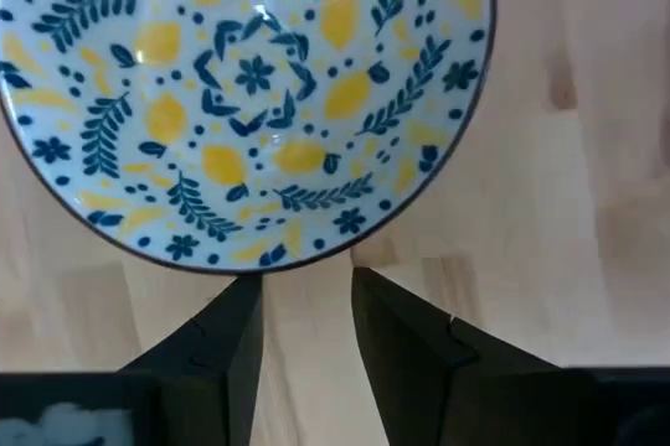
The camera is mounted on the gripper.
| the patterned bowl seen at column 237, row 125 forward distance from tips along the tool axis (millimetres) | 47 |
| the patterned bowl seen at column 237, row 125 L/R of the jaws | left |
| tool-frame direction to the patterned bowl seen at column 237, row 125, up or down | up |
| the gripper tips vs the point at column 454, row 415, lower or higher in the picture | higher |
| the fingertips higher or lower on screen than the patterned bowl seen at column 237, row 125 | lower |
